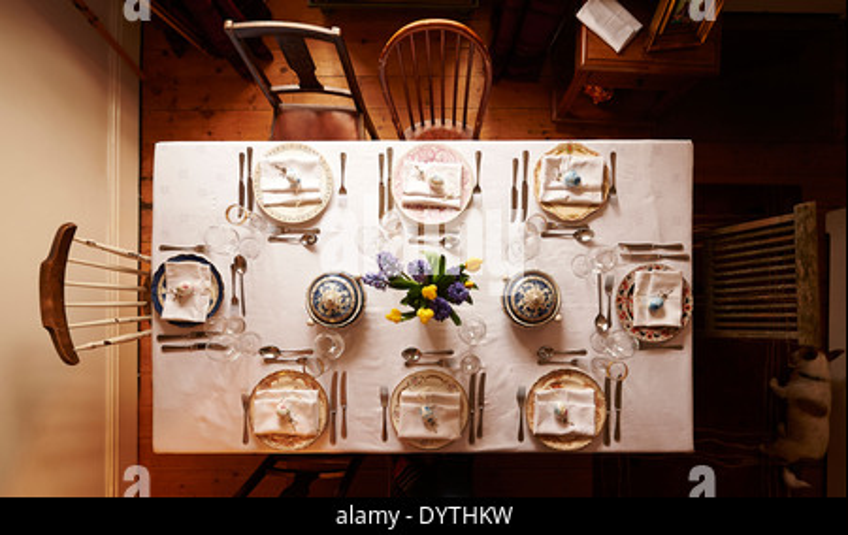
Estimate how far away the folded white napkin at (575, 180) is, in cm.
150.4
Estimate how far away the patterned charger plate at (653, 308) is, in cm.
148.3
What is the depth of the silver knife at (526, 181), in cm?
152.1
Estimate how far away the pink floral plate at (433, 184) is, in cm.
152.7
